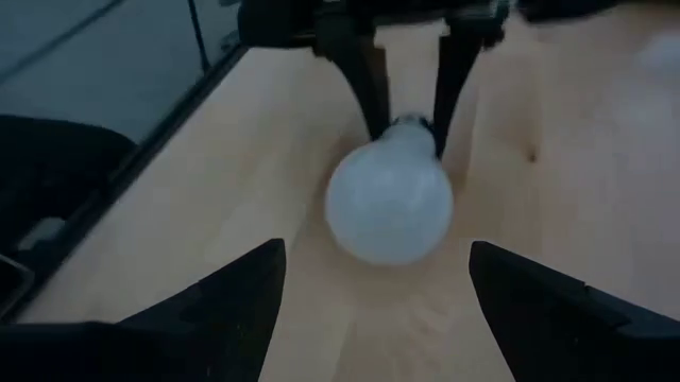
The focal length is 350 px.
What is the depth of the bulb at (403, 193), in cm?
15.8
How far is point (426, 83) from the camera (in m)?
0.278
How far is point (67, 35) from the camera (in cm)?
167.6
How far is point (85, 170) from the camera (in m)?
0.228
